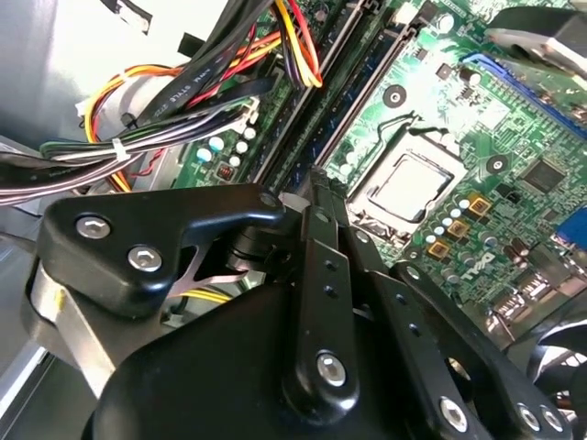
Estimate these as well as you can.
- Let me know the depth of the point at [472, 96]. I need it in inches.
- Approximately 7.3 in.
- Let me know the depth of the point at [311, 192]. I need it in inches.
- Approximately 5.7 in.
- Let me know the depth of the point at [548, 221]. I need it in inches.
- Approximately 8.9 in.
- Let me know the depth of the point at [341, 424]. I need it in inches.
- Approximately 2.4 in.
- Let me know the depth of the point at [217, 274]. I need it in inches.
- Approximately 4.2 in.
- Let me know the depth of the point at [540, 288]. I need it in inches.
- Approximately 9.7 in.
